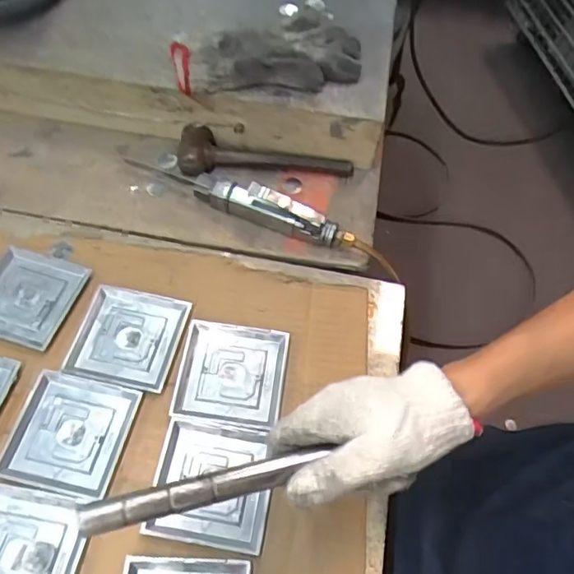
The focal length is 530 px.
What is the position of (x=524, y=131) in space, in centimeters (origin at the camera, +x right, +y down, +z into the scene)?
(79.3, -51.8, 178.2)

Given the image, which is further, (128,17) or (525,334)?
(128,17)

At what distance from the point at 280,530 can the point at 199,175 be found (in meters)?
0.356

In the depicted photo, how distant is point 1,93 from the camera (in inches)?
24.00

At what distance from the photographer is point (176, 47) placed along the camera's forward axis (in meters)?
0.591

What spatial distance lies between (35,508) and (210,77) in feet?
1.407

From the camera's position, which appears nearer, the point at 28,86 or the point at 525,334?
the point at 525,334

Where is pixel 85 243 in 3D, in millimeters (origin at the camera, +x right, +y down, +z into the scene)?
(-203, -44, 539)

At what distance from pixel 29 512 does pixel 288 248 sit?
1.050 ft

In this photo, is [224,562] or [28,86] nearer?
[224,562]

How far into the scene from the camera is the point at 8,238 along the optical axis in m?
0.537

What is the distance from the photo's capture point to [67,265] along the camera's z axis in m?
0.518

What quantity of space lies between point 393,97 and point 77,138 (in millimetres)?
564

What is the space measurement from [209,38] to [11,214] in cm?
29.1

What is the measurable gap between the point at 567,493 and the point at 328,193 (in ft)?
1.191

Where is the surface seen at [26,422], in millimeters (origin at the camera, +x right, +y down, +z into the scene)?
(-215, 112, 440)

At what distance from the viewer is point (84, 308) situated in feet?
1.637

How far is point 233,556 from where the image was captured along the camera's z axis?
1.287 ft

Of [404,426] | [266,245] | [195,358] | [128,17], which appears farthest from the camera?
[128,17]

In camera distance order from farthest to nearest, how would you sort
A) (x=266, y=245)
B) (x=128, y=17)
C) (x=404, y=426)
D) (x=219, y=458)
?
1. (x=128, y=17)
2. (x=266, y=245)
3. (x=219, y=458)
4. (x=404, y=426)

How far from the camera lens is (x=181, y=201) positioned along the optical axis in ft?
1.898

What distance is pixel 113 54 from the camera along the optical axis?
0.594 metres

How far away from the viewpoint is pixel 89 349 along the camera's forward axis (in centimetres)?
47.6
